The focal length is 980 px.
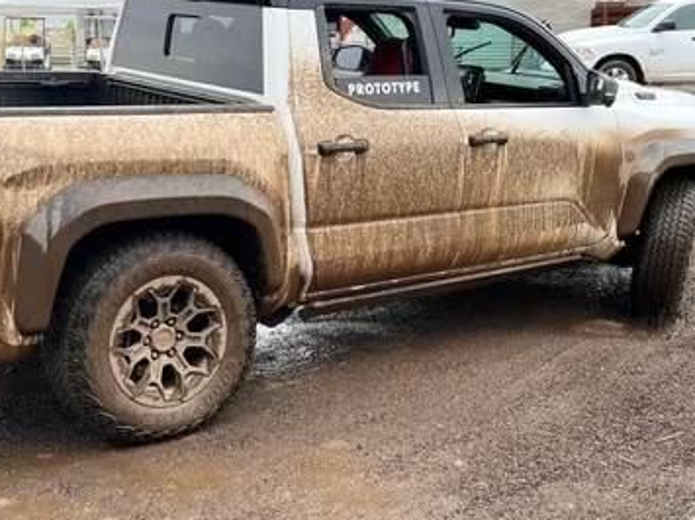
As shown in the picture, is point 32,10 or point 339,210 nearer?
point 339,210

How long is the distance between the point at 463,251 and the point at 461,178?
1.19 feet

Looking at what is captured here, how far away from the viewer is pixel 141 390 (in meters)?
3.86

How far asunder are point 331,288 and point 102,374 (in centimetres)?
115

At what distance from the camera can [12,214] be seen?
341 cm

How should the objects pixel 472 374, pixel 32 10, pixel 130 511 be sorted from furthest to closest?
1. pixel 32 10
2. pixel 472 374
3. pixel 130 511

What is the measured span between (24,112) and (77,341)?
2.87ft

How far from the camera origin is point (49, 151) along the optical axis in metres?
3.46

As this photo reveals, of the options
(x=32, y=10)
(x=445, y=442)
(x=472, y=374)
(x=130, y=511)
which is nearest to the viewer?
(x=130, y=511)

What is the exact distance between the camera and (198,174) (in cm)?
383

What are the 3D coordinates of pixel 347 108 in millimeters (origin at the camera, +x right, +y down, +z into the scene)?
(-2, -661, 4278)

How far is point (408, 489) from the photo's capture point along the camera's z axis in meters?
3.67

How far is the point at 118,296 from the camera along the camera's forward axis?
12.1ft

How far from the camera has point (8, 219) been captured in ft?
11.2

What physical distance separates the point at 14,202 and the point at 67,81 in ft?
7.71

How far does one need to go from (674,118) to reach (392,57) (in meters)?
1.80

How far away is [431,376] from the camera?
4846 millimetres

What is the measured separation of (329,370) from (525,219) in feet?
4.09

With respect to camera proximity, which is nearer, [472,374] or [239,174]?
[239,174]

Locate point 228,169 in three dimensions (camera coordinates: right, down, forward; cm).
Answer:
(-48, -36, 391)

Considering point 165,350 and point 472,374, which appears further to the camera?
point 472,374

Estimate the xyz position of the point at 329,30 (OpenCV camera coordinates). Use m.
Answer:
(-0.08, -1.02, 4.35)

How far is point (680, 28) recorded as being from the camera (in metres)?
16.5
